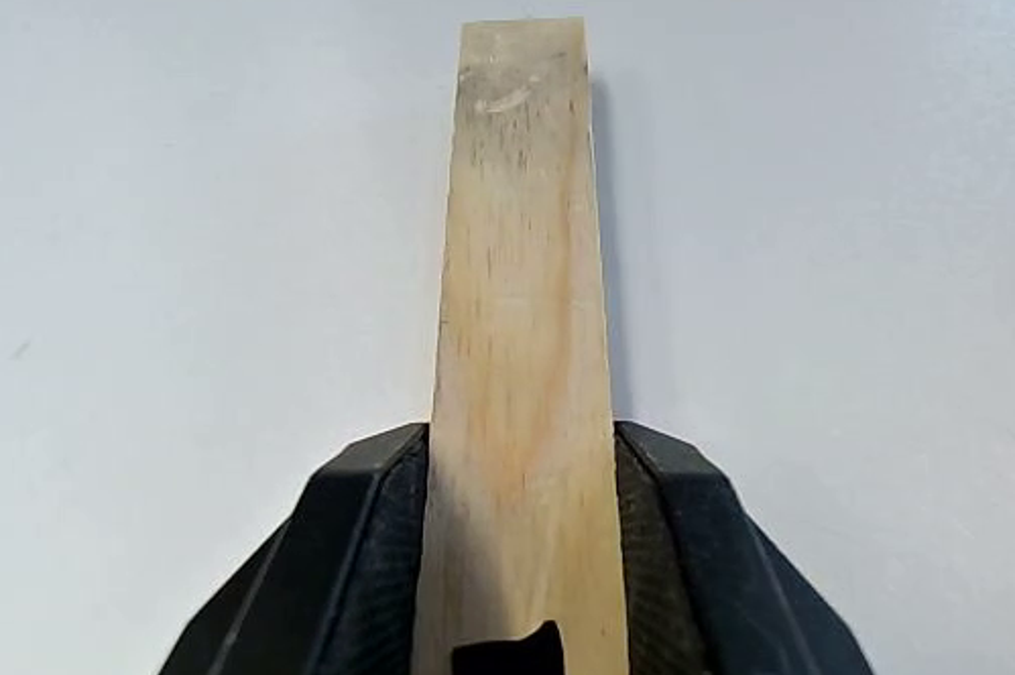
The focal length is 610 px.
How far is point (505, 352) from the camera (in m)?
0.10
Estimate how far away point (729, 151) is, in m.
0.14
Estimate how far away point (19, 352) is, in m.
0.13
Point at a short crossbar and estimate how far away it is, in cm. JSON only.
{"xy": [523, 224], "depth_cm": 11.2}
